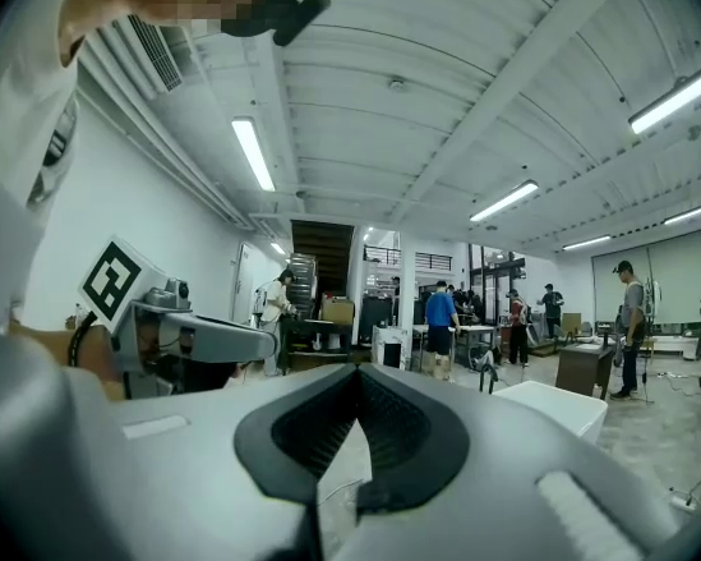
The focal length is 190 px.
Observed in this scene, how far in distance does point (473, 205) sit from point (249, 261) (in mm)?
5229

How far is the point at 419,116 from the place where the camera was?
137.1 centimetres

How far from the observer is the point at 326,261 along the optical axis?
15.279 ft

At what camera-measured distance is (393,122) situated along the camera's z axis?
147.7cm

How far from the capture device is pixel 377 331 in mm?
2985

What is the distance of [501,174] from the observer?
186.5 cm

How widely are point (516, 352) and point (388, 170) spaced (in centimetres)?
432.8

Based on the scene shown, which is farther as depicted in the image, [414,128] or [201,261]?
[201,261]

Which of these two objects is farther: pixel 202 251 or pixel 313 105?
pixel 202 251

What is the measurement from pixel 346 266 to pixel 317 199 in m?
1.95

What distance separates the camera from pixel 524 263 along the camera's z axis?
4.27 metres

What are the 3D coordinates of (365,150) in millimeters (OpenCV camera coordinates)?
(167, -1480, 1922)

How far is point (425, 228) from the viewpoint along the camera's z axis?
11.937 ft

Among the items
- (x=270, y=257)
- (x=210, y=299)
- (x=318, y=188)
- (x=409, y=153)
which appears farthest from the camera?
(x=270, y=257)

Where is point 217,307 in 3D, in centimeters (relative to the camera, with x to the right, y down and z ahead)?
(-265.0, 56.2, 345.3)

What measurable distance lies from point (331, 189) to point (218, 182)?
1.95 m

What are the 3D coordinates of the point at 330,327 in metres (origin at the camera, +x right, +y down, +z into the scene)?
(-0.295, 0.682, 2.748)

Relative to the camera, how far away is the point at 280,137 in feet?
5.11

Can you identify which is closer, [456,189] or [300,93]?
[300,93]

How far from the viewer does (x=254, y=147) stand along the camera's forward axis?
1488 mm

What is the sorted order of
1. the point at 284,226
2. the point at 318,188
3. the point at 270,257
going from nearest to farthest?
the point at 318,188 < the point at 284,226 < the point at 270,257

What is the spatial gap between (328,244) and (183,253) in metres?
2.82

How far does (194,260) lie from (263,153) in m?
2.18
